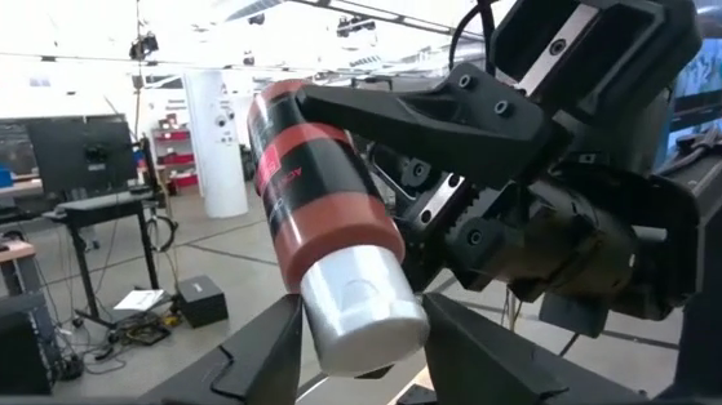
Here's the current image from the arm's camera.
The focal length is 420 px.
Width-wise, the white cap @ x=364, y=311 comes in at 0.025 m.
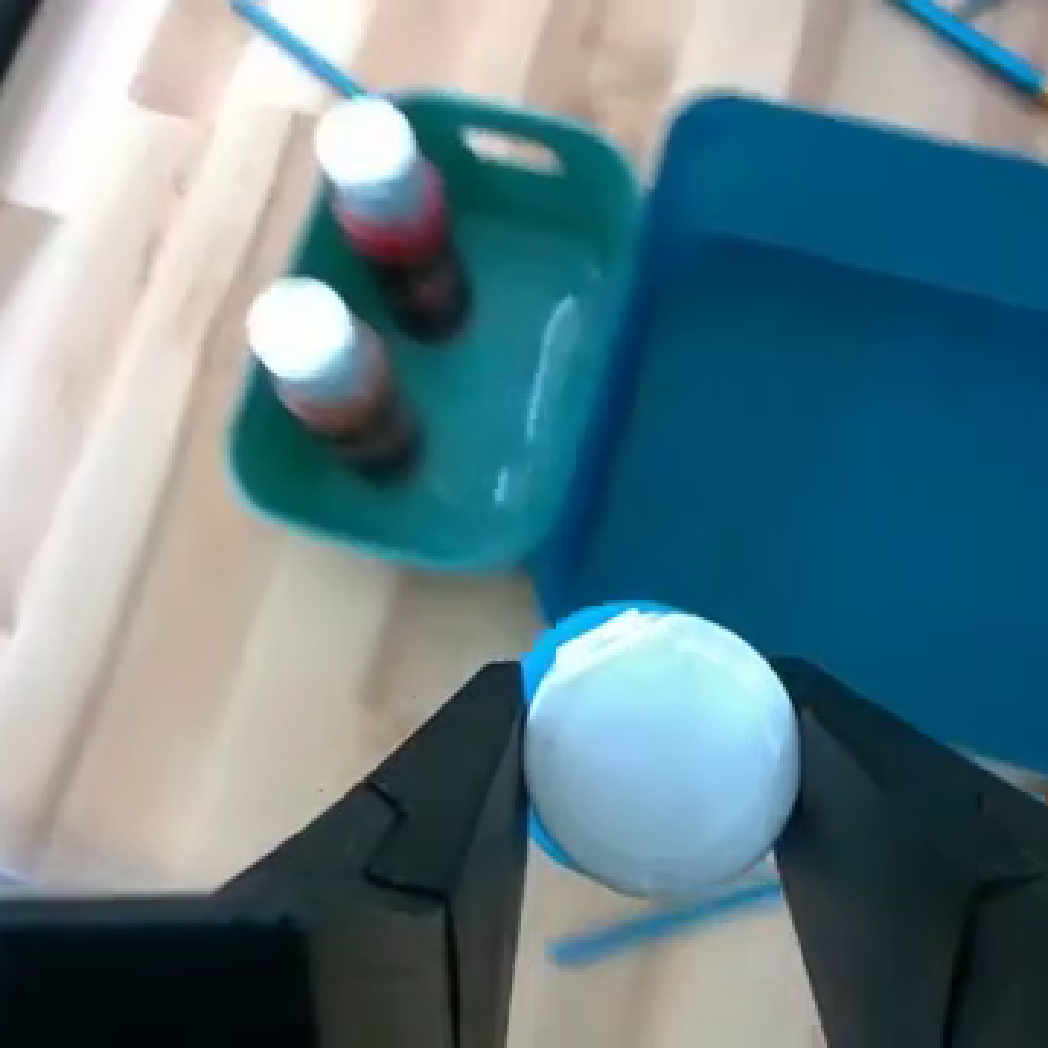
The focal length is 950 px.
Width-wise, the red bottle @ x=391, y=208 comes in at 0.031 m.
